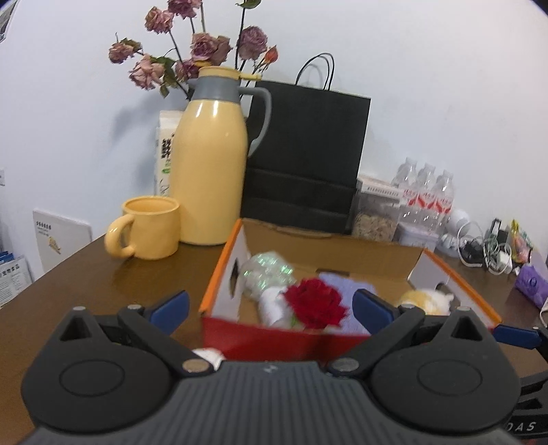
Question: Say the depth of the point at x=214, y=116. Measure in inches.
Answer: 15.2 in

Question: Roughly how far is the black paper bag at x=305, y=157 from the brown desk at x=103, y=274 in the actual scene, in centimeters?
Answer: 44.3 cm

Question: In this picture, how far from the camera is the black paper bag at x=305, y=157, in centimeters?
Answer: 53.2 cm

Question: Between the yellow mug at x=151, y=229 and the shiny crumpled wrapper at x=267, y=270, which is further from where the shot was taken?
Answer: the yellow mug

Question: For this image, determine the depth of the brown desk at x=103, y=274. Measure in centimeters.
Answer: 30.2 cm

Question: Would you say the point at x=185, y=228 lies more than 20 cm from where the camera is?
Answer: yes

